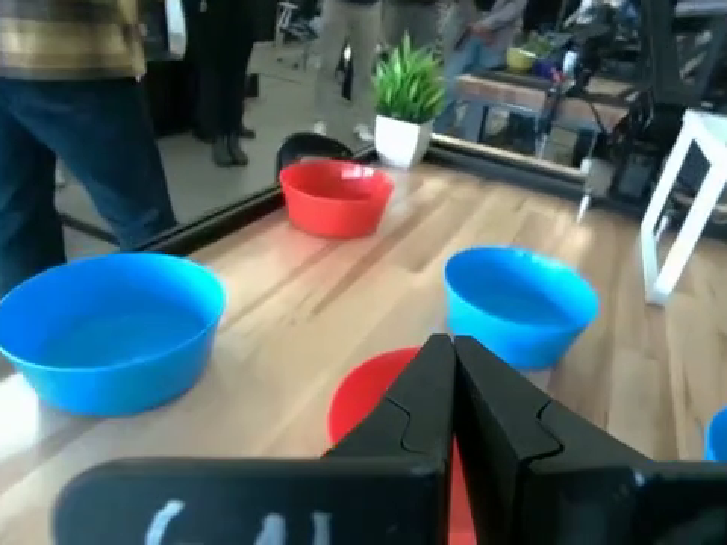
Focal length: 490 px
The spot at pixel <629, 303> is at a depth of 456 millimetres.
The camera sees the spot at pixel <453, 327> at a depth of 372 millimetres.
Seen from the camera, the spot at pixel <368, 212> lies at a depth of 506 millimetres.
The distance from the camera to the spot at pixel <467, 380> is 82 millimetres.
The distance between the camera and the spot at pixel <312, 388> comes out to 327 millimetres.
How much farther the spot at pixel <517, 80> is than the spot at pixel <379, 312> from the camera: 1311 millimetres.
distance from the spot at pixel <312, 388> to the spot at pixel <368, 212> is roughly 229 millimetres
